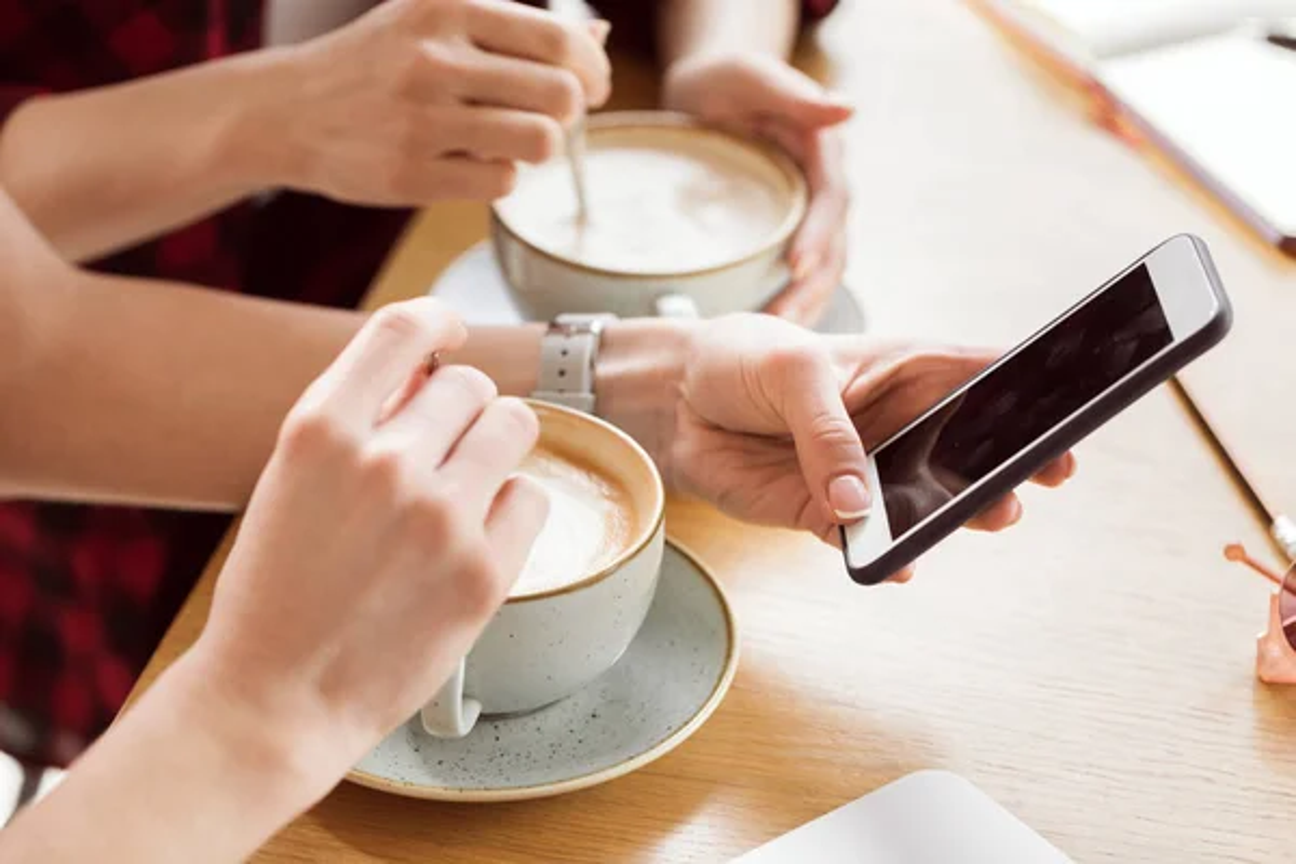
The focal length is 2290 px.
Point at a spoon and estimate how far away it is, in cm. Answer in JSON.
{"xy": [577, 167], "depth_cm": 82.8}
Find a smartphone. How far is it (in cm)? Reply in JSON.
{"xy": [1037, 405], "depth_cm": 64.6}
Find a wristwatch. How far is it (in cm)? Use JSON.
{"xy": [571, 359], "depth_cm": 77.8}
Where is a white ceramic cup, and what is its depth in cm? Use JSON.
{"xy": [573, 610], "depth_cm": 63.5}
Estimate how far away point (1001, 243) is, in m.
0.883
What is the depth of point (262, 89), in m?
0.830
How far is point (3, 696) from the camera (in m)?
0.898
